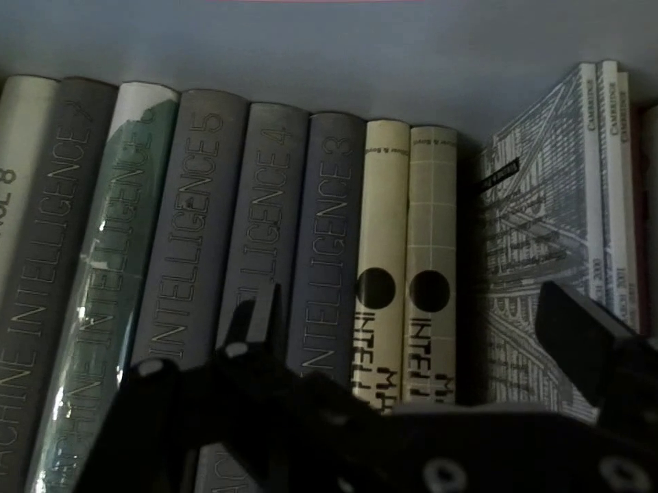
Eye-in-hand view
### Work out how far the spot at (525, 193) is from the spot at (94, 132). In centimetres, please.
25 cm

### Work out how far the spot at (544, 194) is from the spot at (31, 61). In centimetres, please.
29 cm

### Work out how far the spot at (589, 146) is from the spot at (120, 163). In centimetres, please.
24 cm

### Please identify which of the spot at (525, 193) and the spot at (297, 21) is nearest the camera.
the spot at (297, 21)

